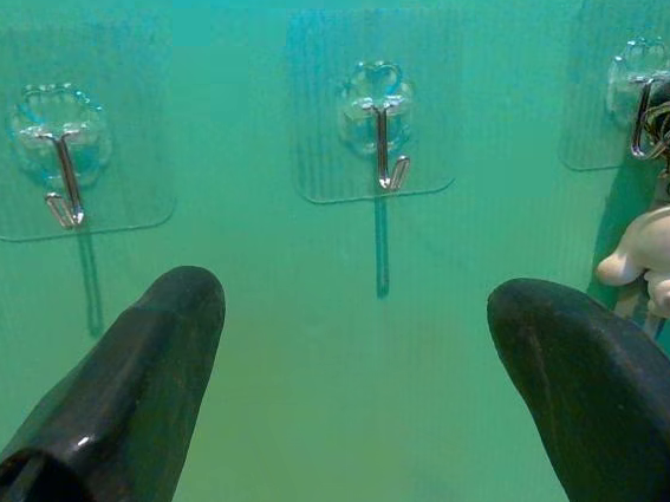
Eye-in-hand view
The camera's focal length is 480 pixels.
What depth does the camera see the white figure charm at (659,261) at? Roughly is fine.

16cm

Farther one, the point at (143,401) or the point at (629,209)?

the point at (629,209)

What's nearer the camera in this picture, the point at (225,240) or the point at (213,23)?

the point at (213,23)

